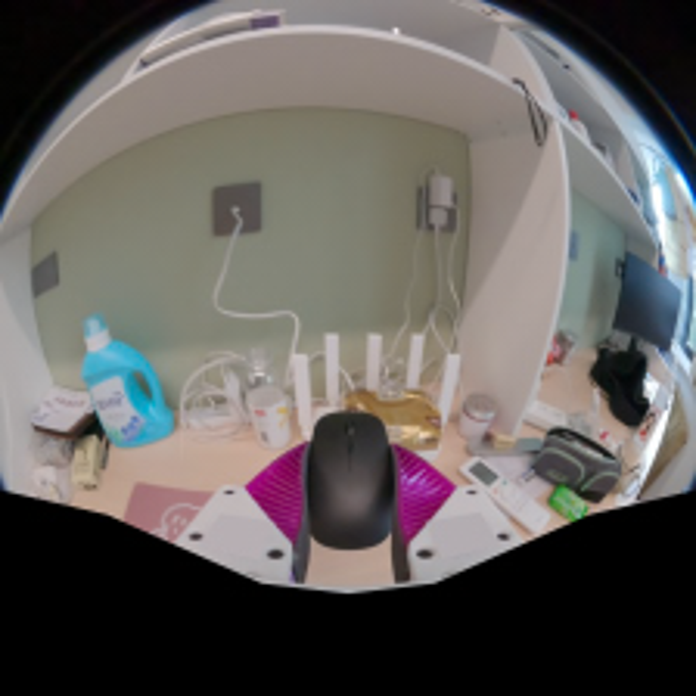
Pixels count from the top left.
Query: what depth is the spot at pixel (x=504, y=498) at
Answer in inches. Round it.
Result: 13
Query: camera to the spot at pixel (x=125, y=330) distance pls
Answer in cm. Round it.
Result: 43
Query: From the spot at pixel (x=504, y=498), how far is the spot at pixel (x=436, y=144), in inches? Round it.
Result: 26
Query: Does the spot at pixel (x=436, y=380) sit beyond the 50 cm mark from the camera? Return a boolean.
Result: true
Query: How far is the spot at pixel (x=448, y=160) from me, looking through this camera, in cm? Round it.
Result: 43
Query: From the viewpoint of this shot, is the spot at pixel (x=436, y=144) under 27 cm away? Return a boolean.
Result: false
